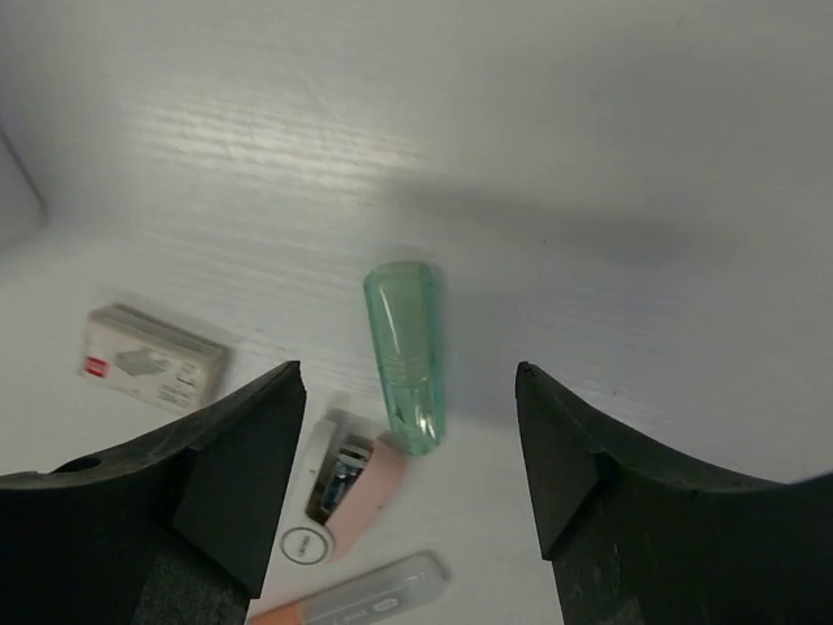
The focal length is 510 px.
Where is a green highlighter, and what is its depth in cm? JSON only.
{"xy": [400, 292], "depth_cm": 20.3}
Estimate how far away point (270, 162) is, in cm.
20.3
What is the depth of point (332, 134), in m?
0.198
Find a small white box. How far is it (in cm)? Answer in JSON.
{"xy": [137, 354], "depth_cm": 21.5}
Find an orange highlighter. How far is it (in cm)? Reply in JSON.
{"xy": [411, 582], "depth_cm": 25.0}
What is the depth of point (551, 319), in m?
0.214
